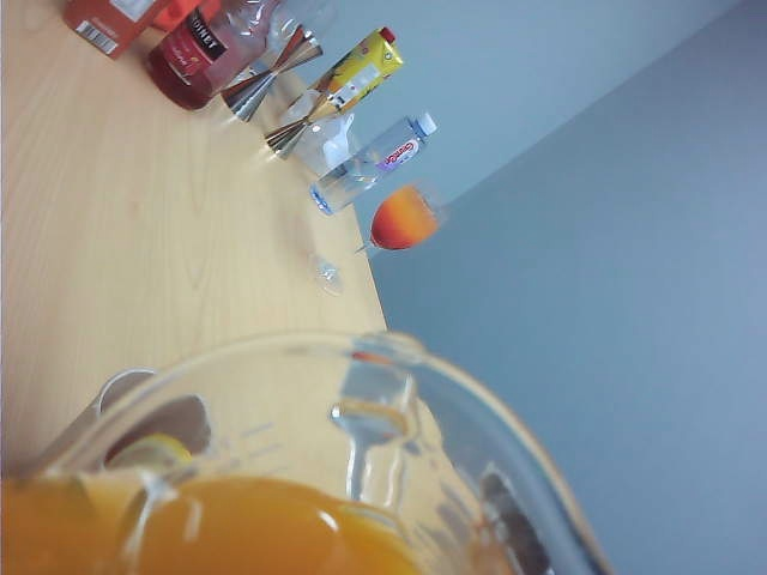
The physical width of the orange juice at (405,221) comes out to 91 millimeters.
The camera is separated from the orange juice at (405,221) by 735 millimeters.
